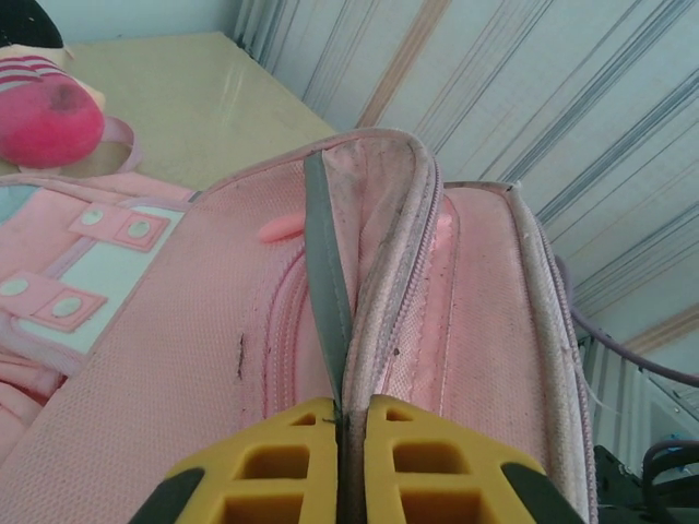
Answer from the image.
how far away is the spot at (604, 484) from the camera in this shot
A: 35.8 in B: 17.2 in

B

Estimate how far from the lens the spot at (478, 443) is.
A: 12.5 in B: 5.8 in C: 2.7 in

C

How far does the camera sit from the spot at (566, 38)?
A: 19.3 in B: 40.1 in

A

